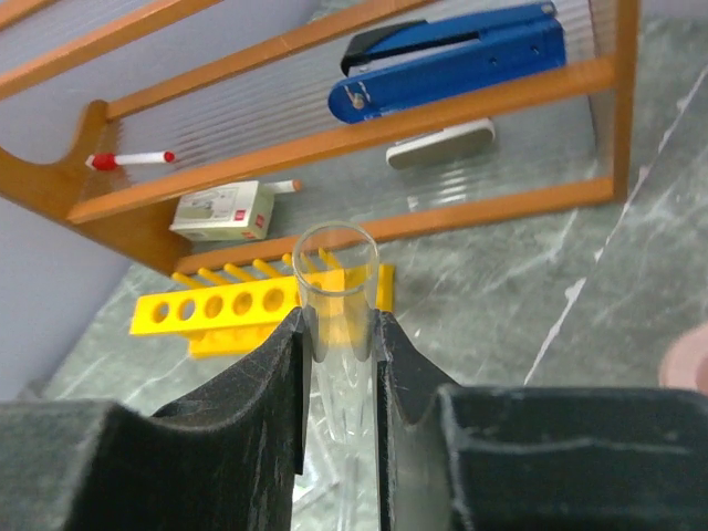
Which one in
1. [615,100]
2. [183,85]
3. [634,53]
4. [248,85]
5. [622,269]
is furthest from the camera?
[183,85]

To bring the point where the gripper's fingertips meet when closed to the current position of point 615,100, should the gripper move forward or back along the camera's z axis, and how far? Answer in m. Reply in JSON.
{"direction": "forward", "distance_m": 0.133}

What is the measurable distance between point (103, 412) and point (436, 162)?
0.478m

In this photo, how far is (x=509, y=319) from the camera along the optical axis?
0.401 meters

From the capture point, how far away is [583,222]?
1.326 feet

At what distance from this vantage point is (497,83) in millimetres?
304

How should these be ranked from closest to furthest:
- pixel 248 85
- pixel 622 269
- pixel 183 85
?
1. pixel 622 269
2. pixel 248 85
3. pixel 183 85

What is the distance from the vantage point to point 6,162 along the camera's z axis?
0.412m

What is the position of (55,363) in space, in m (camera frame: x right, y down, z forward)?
(-0.398, 0.131, 0.645)

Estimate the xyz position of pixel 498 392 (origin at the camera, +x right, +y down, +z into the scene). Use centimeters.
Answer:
(1.1, 0.9, 3.5)

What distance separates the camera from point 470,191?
1.513 feet

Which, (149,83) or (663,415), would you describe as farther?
(149,83)

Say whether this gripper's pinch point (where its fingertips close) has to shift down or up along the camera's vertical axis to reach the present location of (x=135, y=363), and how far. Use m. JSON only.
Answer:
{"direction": "down", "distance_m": 0.098}

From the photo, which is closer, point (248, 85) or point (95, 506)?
point (95, 506)

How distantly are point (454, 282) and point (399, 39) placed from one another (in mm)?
211

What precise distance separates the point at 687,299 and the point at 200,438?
0.399m

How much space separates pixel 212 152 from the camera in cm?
41.3

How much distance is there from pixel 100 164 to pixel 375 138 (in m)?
0.294

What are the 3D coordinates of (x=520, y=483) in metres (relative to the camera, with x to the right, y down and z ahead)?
(0.011, 0.014, 0.031)

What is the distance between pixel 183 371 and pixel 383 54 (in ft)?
1.294

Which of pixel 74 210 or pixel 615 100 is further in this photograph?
pixel 74 210

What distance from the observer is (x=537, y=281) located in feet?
1.322

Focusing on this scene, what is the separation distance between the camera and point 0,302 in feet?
1.843

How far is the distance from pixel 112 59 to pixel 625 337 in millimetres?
582

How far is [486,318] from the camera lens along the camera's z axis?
41.0cm

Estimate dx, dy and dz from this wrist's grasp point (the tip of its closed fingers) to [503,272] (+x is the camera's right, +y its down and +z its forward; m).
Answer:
(0.134, -0.012, 0.269)

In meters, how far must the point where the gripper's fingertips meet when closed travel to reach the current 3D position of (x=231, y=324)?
0.282
